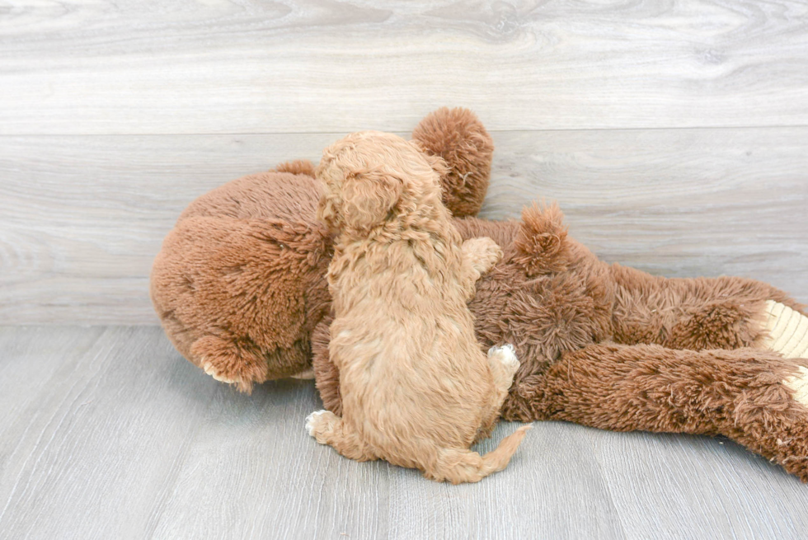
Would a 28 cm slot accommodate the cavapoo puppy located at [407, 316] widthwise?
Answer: Yes
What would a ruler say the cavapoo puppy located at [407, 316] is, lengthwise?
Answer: I'd guess 27.0 cm.
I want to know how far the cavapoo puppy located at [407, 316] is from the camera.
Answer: Around 62.1 cm.
